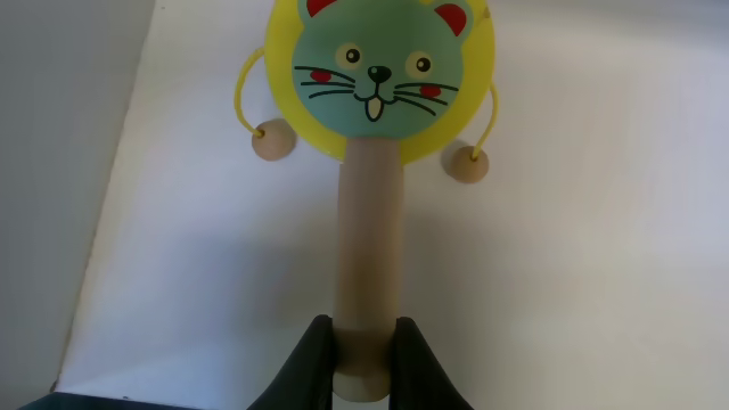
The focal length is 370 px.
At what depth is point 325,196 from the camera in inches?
4.69

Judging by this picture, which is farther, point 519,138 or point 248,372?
point 519,138

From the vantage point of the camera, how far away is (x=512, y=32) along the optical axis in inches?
5.22

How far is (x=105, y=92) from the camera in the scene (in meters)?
0.11

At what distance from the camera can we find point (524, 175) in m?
0.12

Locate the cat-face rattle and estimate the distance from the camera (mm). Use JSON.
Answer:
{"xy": [370, 205], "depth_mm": 89}

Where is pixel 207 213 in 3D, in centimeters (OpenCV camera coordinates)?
(-4.8, 0.2, 11.6)

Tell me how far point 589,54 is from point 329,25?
10.0 centimetres

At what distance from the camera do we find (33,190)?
92 millimetres

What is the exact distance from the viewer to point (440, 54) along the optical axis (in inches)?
3.56

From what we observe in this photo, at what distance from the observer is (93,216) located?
0.11 meters

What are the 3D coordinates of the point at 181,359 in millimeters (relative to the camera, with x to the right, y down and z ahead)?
(-53, 44, 108)

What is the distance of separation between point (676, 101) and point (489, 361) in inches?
4.47

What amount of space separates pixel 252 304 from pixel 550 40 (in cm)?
13.6

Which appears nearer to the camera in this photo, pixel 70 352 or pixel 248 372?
pixel 248 372

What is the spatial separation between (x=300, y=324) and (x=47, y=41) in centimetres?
9.8

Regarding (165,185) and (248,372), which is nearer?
(248,372)

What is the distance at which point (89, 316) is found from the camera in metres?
0.11
